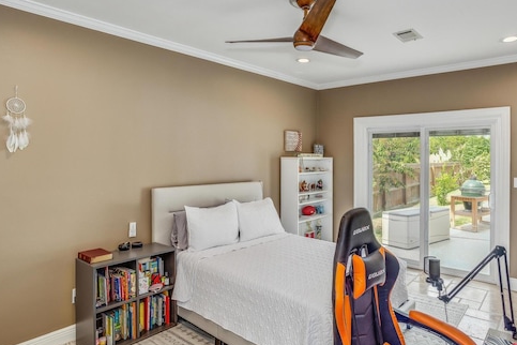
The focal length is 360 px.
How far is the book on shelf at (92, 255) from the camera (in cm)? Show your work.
Edge pixels: (78, 258), (112, 252)
True size ≈ 27.4 cm
Apparent size = √((112 − 78)² + (258 − 252)²) = 35 px
Depth = focal length × true size ÷ apparent size = 360 × 27.4 ÷ 35 = 281.8 cm
